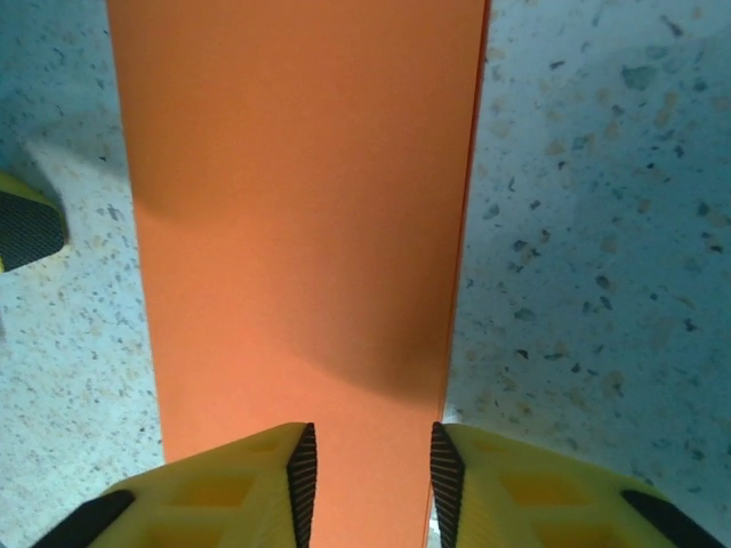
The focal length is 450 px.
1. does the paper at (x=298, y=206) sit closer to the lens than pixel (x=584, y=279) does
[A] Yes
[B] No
[B]
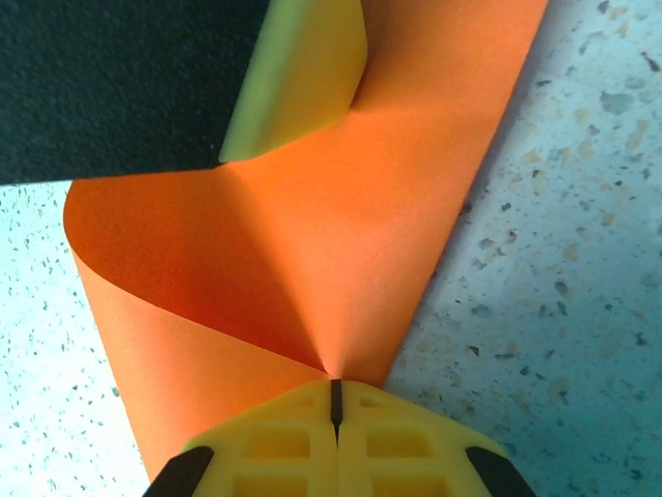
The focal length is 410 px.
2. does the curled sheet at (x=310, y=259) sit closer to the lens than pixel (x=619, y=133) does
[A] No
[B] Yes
[A]
